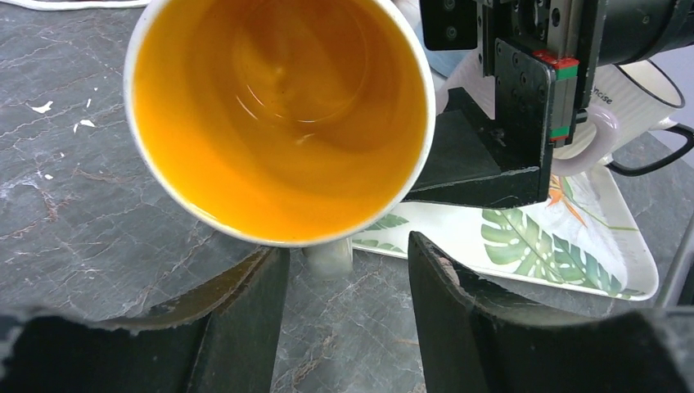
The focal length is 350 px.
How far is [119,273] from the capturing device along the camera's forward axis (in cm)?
17.4

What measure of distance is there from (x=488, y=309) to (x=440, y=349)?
0.029 m

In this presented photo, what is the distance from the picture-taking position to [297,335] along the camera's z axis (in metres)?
0.186

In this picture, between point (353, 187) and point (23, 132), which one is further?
point (23, 132)

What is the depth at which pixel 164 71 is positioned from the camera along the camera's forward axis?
100 millimetres

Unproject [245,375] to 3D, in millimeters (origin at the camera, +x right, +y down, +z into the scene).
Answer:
(-26, 43, 86)

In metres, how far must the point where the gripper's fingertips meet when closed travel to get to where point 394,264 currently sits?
0.089

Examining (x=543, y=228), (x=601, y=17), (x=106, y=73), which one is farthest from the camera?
(x=543, y=228)

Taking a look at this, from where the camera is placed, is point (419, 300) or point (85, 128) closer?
point (419, 300)

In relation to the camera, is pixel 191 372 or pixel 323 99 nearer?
pixel 191 372

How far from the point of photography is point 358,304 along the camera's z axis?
20.6 cm

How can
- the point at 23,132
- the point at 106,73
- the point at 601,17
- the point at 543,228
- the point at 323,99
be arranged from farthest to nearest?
the point at 543,228
the point at 106,73
the point at 23,132
the point at 323,99
the point at 601,17

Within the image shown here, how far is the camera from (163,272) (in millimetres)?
181

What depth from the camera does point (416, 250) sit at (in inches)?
4.95

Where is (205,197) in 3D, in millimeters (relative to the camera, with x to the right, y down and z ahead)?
(-46, 0, 111)

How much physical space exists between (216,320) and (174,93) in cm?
7.4

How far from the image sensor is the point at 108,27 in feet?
0.862

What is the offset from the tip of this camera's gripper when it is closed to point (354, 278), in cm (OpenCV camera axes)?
(0.3, 3.1, 6.6)

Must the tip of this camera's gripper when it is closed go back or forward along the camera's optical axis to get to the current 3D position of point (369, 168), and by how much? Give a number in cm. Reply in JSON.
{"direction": "back", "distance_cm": 2.0}

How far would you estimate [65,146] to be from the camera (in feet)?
0.660

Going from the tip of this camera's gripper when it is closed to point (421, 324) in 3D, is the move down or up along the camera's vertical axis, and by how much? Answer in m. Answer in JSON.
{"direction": "down", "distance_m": 0.025}

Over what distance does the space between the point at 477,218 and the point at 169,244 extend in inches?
8.28

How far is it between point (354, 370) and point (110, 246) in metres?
0.142

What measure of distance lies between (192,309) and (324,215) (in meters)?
0.054

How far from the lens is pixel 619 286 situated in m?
0.282

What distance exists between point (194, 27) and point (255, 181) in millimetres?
54

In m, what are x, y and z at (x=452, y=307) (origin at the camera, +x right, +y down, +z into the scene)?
(0.023, 0.025, 0.082)
